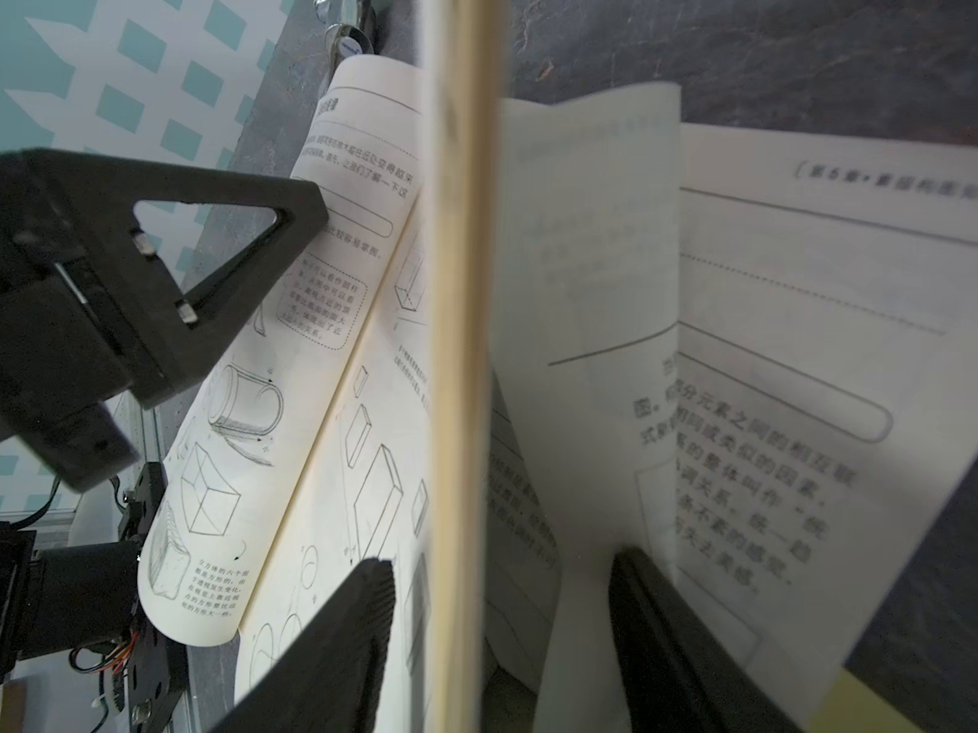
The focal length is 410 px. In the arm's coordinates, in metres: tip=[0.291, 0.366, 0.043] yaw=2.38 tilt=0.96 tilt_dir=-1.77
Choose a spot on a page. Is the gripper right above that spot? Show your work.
Page: at (244, 441)
Spot straight below the gripper: (558, 574)
Error right in the image ≈ -0.149 m
Error up in the image ≈ 0.042 m
Image right, in the arm's axes = (cos(yaw), sin(yaw)) = (cos(2.38), sin(2.38)) = (-0.724, 0.690)
Image up, in the arm's axes = (-sin(yaw), cos(yaw)) = (-0.690, -0.724)
Move = error right × image right + error up × image up = -0.149 × (-0.724, 0.690) + 0.042 × (-0.690, -0.724) = (0.079, -0.133) m
Target = tip + move = (0.291, 0.366) + (0.079, -0.133) = (0.370, 0.233) m
Length of the move = √(0.079² + (-0.133)²) = 0.155 m
Lined up (within 0.02 m)? 0.155 ≥ 0.02, so no
